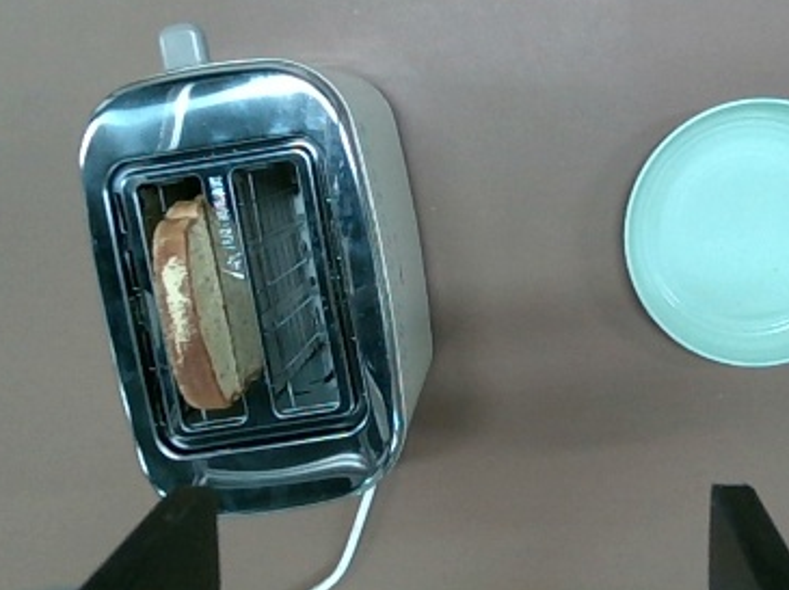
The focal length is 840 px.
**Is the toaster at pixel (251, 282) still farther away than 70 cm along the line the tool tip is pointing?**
Nope

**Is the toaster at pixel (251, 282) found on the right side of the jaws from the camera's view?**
Nope

